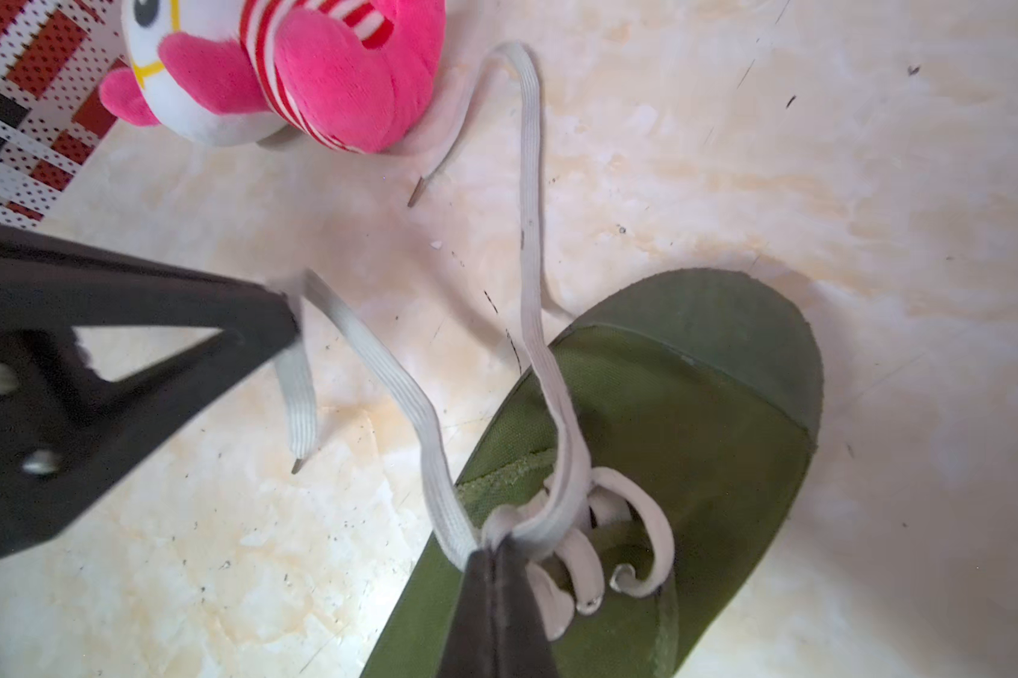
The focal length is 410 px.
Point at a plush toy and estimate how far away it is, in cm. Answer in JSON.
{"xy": [239, 68], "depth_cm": 20.4}
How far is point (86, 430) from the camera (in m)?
0.113
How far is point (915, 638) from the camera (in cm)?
14.1
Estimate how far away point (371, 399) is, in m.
0.220
